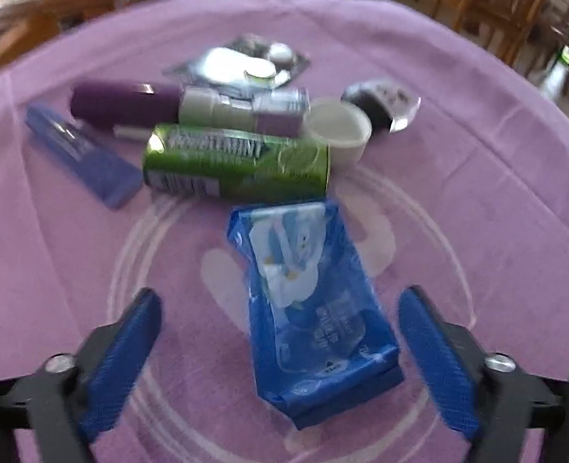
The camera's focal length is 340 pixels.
### Report the depth value at point (196, 146). Answer in centimeters.
15cm

### please estimate depth for point (365, 409)
Answer in centimeters.
11cm

### Say the depth of point (265, 113). Answer in centimeters.
17cm

### how far between point (294, 57) and point (416, 339)
Answer in centimeters.
22cm

### Tell me the distance from the viewpoint to point (62, 77). Answer in centimeters.
21cm

### Work out how far point (515, 212) is from the camera's viewpoint. Answer in centimeters.
18cm

### Can you tell me whether point (294, 57) or point (416, 339) is closer to the camera?
point (416, 339)

### What distance is there between point (365, 409) and point (62, 77) in centimeters?
30cm

